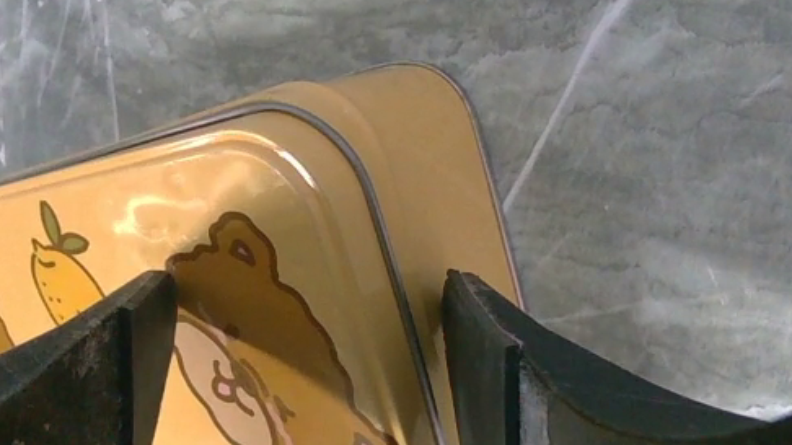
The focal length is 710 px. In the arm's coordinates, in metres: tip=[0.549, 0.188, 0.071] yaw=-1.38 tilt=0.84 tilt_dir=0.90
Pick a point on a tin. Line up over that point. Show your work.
Tin: at (305, 199)
Spot straight below the gripper: (308, 285)
Error right in the picture: about 0.012 m
Error up in the picture: about 0.023 m
Picture right, in the arm's axes = (cos(yaw), sin(yaw)) = (cos(-1.38), sin(-1.38)) = (0.190, -0.982)
Picture up, in the arm's axes = (-sin(yaw), cos(yaw)) = (0.982, 0.190)
Move = error right * picture right + error up * picture up = 0.012 * (0.190, -0.982) + 0.023 * (0.982, 0.190) = (0.025, -0.007) m
Target = tip + move = (0.549, 0.188) + (0.025, -0.007) = (0.574, 0.181) m
Length of the move = sqrt(0.025^2 + (-0.007)^2) = 0.026 m
Lined up already (within 0.02 m)? 0.026 >= 0.02, so no
